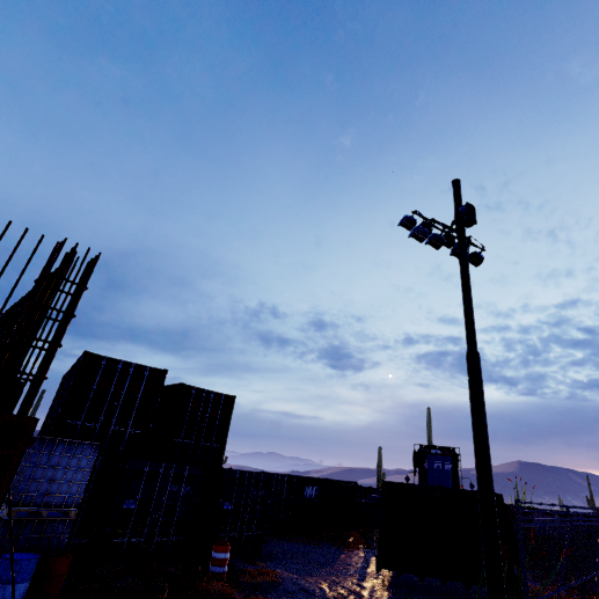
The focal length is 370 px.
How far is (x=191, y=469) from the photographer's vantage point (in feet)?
39.8

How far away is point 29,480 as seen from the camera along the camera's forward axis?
7921 mm

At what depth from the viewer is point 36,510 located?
7.91m

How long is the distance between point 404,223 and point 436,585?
11.6 meters

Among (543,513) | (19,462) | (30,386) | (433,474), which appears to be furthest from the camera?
(543,513)

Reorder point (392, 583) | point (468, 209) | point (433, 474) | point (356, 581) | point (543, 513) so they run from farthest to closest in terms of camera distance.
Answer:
1. point (543, 513)
2. point (356, 581)
3. point (433, 474)
4. point (392, 583)
5. point (468, 209)

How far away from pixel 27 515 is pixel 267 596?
19.3 ft

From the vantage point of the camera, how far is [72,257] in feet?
22.2

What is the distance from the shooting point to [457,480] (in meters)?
15.6

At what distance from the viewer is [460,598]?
36.6 feet

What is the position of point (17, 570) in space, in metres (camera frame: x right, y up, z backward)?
(-4.56, -4.38, -6.78)

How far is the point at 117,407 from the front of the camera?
11466 mm

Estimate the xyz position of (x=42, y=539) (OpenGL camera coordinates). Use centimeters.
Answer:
(-491, -457, -791)

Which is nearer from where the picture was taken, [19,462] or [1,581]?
[19,462]

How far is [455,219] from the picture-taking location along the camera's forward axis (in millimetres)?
10828

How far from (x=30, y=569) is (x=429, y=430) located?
34039 millimetres

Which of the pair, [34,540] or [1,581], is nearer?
[1,581]

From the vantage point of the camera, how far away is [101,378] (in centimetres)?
1139

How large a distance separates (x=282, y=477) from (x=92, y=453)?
1371 centimetres

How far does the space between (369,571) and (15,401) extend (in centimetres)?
1238

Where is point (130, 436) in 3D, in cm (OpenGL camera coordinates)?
(-481, -386, -1143)

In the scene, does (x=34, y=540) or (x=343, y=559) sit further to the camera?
(x=343, y=559)

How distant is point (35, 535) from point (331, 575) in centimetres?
1576
